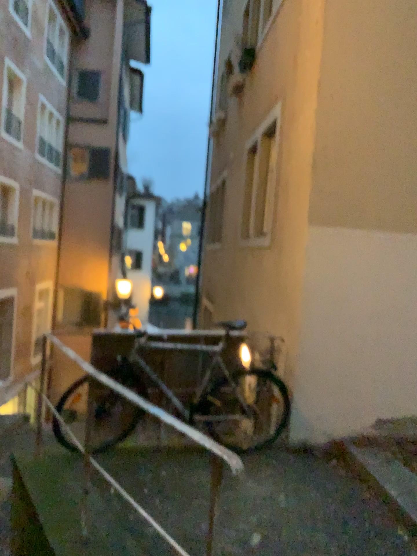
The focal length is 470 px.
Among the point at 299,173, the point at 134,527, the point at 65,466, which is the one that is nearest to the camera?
the point at 134,527

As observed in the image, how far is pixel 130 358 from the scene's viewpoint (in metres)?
3.59

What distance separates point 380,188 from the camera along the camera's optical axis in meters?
3.83

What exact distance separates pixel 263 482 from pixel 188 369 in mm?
1018

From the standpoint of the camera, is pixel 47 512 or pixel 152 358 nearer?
pixel 47 512

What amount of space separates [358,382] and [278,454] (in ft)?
2.89

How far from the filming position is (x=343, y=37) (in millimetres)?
3771

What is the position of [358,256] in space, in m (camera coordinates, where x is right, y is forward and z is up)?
(1.23, 3.83, 0.13)

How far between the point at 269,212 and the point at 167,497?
2.92 meters

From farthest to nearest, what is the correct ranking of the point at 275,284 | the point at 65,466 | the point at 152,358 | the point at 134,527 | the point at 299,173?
the point at 275,284
the point at 299,173
the point at 152,358
the point at 65,466
the point at 134,527

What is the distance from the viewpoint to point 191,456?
3623 mm

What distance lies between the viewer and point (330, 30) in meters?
3.77

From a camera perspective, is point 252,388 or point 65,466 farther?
point 252,388

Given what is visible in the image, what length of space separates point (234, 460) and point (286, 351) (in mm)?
2425

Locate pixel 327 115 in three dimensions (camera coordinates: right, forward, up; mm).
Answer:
(969, 3771, 1262)

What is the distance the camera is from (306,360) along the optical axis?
381cm

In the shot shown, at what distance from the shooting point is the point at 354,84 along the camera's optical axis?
378cm

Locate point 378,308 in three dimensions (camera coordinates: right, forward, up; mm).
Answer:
(1403, 3859, -301)

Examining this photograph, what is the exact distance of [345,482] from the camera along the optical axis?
3.30 metres

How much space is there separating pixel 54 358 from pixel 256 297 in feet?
7.38

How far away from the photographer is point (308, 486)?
10.6 ft

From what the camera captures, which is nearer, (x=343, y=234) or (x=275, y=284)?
(x=343, y=234)

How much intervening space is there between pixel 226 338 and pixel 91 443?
1300 millimetres
